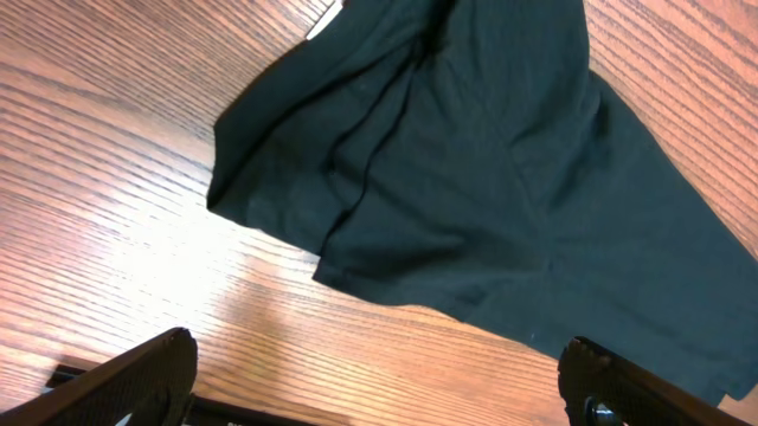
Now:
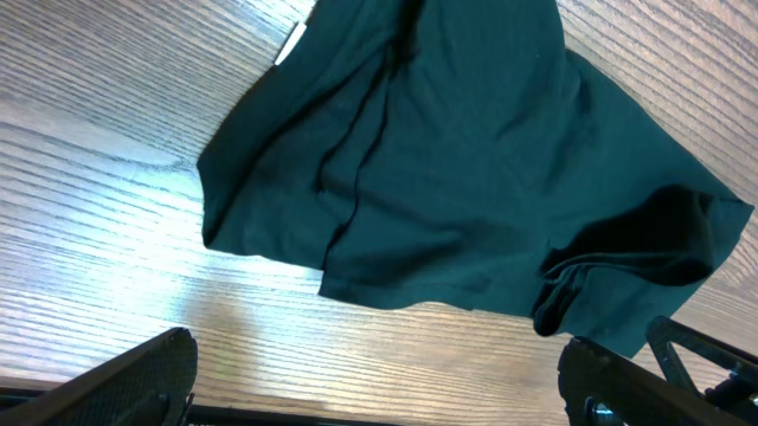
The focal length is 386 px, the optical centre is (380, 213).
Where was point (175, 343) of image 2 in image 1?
on the gripper
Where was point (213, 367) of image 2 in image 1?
[256, 370]
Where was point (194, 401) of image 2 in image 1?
[233, 401]
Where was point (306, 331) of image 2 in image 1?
[346, 345]
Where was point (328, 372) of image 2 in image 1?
[360, 387]
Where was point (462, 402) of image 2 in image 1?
out of view
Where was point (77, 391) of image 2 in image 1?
on the gripper
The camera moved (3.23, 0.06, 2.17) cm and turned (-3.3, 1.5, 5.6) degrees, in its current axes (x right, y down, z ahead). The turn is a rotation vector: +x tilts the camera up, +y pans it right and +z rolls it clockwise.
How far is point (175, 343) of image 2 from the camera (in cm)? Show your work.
In image 1: it moves with the camera, so can't triangulate
Estimated depth ≈ 8.7 cm
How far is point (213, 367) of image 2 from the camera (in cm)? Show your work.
In image 1: (256, 370)
Lens distortion: small
Corrected for the turn = (256, 370) rotated by (3.3, -1.5, -5.6) degrees = (262, 357)
Disparity in x = 262 − 213 = 49 px
Pixels from centre = 262 − 380 = -118 px
Depth = (focal length × move right − pixels from centre × move ahead) ÷ disparity = (386 × 3.23 − (-118) × 2.17) ÷ 49 = (1246.78 − (-256.06)) ÷ 49 = 1502.84 ÷ 49 = 30.7 cm
